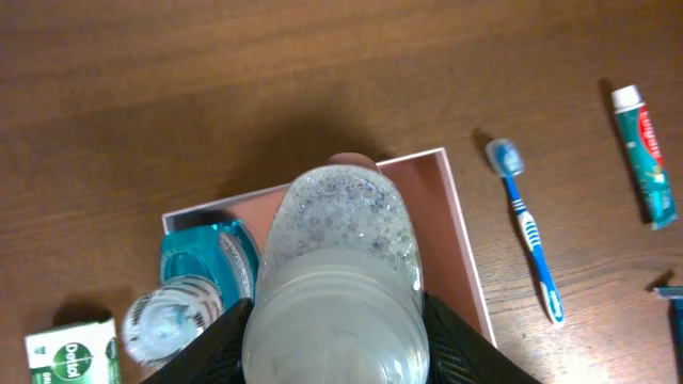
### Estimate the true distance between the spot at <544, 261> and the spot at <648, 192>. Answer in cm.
The distance is about 13.1 centimeters.

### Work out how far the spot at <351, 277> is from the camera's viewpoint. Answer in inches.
3.0 inches from the camera.

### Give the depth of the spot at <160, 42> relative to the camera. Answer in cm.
Estimated at 31.6 centimeters.

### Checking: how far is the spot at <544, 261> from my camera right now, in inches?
Somewhere near 13.0 inches.

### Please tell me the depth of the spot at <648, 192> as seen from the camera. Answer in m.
Depth: 0.342 meters.

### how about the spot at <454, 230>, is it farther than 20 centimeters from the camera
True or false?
True

